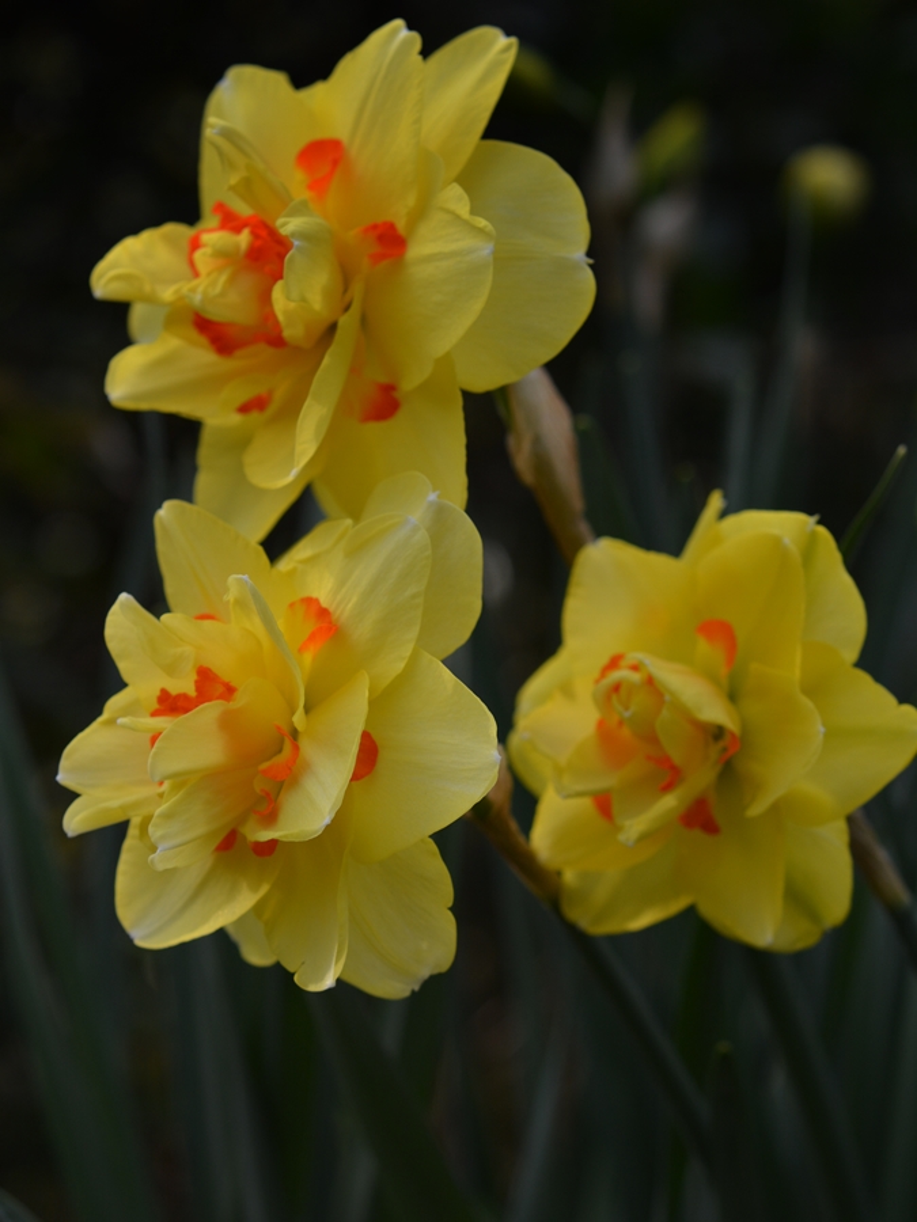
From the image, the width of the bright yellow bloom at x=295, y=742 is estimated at 8cm.
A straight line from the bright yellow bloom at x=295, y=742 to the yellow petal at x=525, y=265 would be 9cm long.
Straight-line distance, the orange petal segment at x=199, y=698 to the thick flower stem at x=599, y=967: 8cm.
